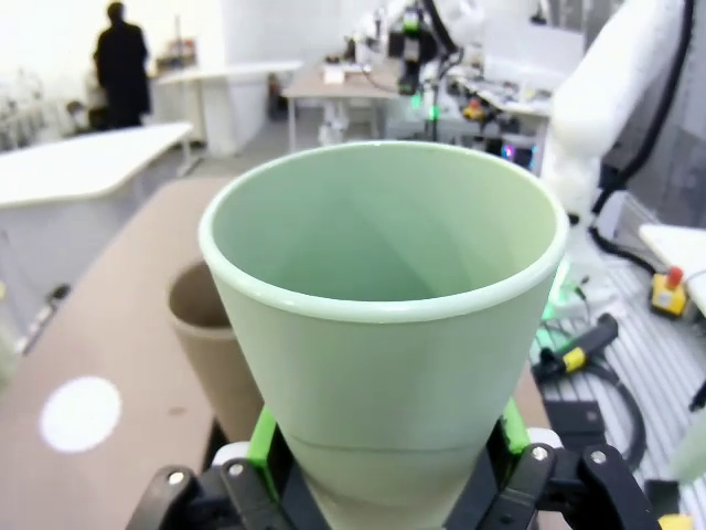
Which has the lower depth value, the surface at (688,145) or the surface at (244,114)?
the surface at (688,145)

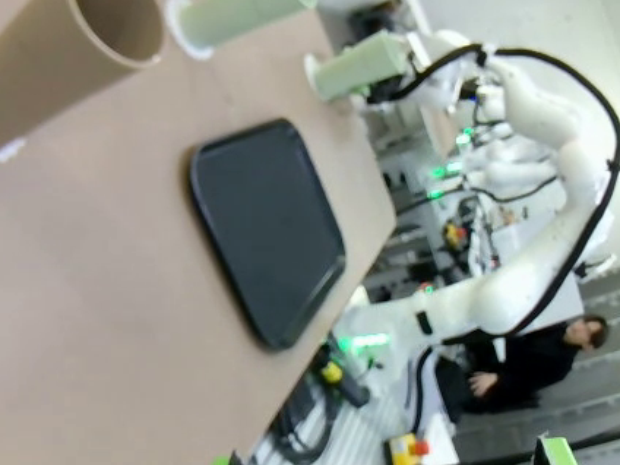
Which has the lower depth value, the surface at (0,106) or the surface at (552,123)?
the surface at (0,106)

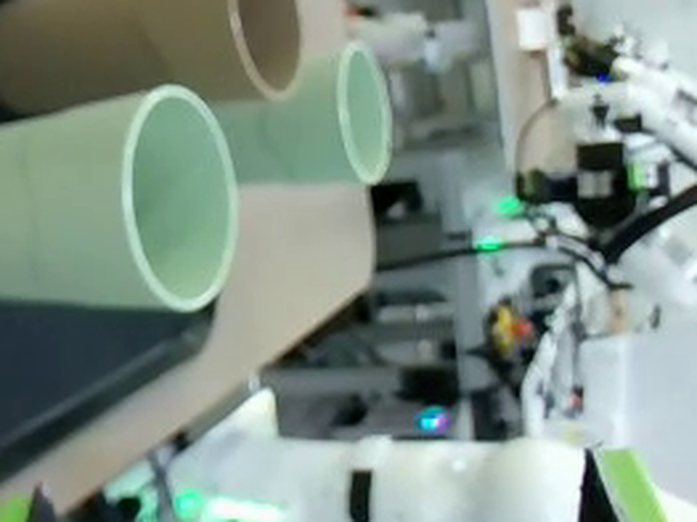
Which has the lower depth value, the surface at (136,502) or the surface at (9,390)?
the surface at (9,390)

